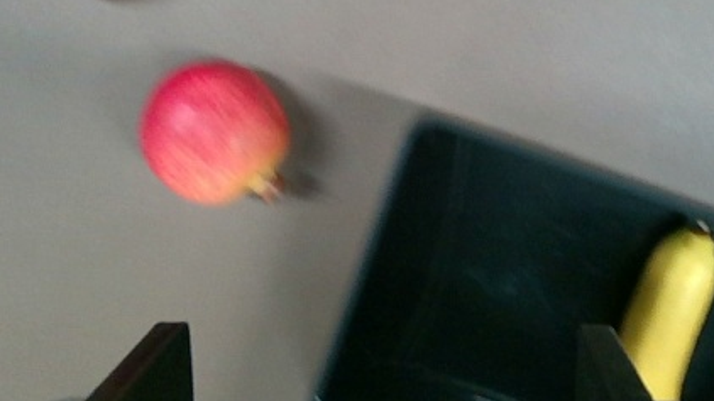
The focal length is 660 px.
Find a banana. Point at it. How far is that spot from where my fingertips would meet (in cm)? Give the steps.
Where the fingertips would meet: pixel (383, 360), depth ≈ 16.4 cm
Banana: pixel (665, 315), depth ≈ 38.5 cm
Forward = object depth − fingertip depth = 38.5 − 16.4 = 22.1 cm
Right of the fingertips ≈ 15.2 cm
Down from the fingertips ≈ 5.8 cm
Distance = √(forward² + right² + down²) = √(22.1² + 15.2² + 5.8²) = 27.4 cm
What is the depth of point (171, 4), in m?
0.393
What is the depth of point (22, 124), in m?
0.402
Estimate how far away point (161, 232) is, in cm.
41.4
